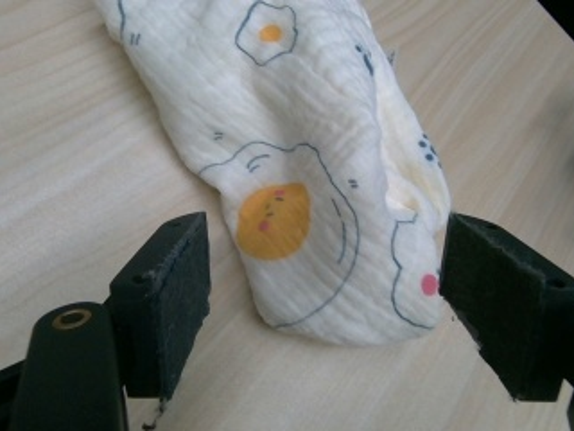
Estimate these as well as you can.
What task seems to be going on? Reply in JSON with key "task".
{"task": "picking up or handling a cloth with a gripper"}
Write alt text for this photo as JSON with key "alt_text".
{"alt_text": "A white cloth printed with fried eggs lies on a light wood-grain surface, with black gripper jaws in the foreground."}
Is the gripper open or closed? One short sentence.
The gripper is open.
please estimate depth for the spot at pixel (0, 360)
12.6cm
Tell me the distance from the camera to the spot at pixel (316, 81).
14.6cm
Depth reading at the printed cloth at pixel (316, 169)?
14.3cm
